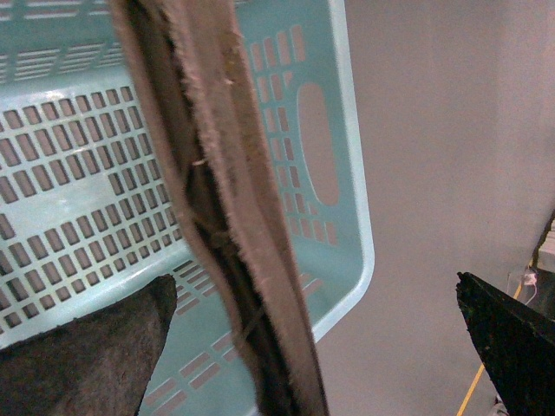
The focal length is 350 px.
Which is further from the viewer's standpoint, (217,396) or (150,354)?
(217,396)

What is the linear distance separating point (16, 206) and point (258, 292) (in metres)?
0.30

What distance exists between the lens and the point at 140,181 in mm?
347

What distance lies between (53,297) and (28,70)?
7.64 inches

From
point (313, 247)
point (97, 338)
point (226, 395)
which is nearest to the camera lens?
point (97, 338)

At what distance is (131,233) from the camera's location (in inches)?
13.83

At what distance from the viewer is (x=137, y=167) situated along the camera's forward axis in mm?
347

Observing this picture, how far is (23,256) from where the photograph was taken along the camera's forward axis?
0.29 m

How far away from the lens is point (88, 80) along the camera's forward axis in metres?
0.29

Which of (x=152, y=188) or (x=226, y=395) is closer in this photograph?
(x=226, y=395)

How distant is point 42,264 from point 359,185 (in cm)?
28.5

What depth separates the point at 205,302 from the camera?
0.32 m

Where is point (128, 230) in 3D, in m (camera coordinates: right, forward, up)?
(-0.150, 0.348, -0.018)

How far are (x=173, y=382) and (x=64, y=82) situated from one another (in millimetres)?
255

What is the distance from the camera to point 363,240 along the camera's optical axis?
311 millimetres

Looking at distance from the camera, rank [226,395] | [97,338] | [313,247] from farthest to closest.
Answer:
[313,247] → [226,395] → [97,338]

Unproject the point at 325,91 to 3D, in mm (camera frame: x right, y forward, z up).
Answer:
(38, 269, 94)

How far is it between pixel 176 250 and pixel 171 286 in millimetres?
299

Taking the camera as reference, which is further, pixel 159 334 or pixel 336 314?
pixel 336 314

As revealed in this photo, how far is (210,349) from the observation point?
277 millimetres

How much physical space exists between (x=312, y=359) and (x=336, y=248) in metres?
0.25

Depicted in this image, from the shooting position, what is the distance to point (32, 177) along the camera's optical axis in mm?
287

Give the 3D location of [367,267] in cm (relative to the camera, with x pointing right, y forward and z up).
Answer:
(8.4, 32.1, -5.1)
